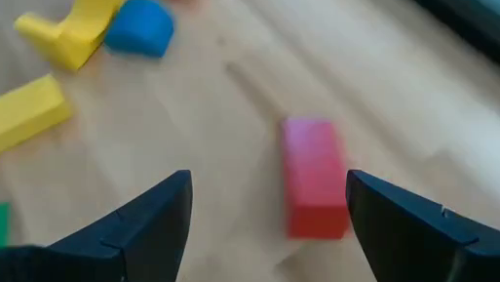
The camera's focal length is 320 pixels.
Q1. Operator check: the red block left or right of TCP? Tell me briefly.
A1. Confirmed: right.

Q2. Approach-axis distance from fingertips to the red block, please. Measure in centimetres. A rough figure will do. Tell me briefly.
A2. That'd be 3 centimeters.

